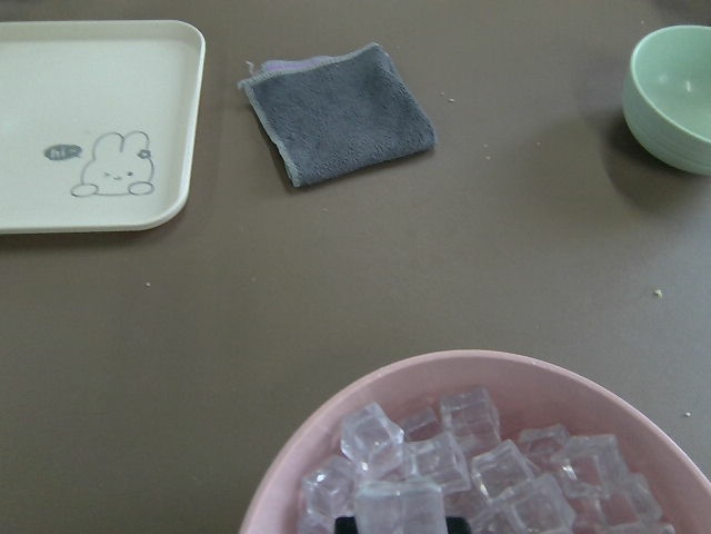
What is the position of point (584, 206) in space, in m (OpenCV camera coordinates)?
(0.174, -0.045, 0.392)

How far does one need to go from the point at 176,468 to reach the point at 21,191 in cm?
24.3

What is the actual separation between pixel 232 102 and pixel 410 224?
18.9cm

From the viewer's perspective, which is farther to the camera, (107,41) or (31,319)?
(107,41)

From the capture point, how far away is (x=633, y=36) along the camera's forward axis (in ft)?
1.617

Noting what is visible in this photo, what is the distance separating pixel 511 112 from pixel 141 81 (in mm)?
319

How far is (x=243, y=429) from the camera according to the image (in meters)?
0.305

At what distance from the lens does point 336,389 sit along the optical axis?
318 mm

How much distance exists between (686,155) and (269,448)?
0.350 metres

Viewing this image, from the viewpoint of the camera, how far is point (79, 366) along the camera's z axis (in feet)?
1.052

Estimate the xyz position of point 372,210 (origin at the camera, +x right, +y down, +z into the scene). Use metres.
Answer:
(0.012, -0.041, 0.385)

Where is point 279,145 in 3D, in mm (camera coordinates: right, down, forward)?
(-60, -93, 397)

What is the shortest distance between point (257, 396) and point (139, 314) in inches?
3.88

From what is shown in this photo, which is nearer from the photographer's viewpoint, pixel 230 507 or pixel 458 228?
pixel 230 507

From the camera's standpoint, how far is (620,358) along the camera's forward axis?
33.2cm

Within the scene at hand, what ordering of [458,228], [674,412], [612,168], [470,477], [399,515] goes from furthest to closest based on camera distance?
[612,168] > [458,228] > [674,412] > [470,477] > [399,515]

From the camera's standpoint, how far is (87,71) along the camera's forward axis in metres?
0.447

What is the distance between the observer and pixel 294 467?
0.217m

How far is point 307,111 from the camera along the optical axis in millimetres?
419

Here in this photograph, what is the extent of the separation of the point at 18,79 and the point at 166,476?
14.47 inches

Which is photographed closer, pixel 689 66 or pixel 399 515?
pixel 399 515

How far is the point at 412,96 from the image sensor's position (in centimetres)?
42.3

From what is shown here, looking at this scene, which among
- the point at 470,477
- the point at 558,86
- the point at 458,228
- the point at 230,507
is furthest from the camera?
the point at 558,86
